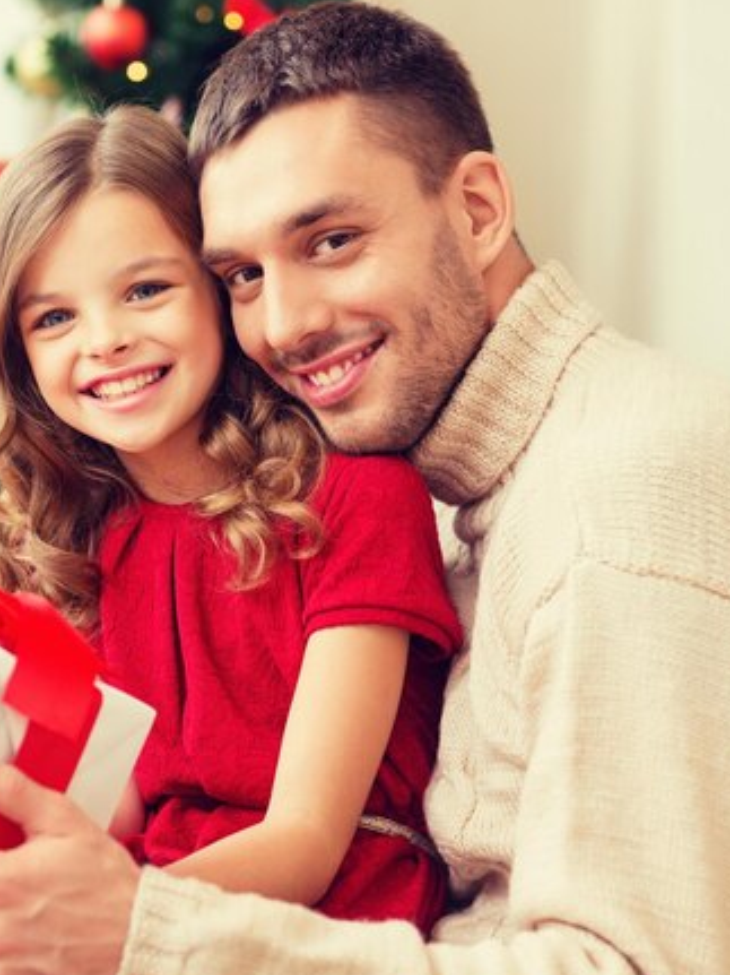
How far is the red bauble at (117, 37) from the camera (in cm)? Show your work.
Edges: (78, 36), (148, 36)
True span ≈ 8.5 cm
Apparent span = 148 - 78 = 70 px
Focal length ≈ 1740 px
Depth = focal length * true span / apparent span = 1740 * 8.5 / 70 = 211.3 cm
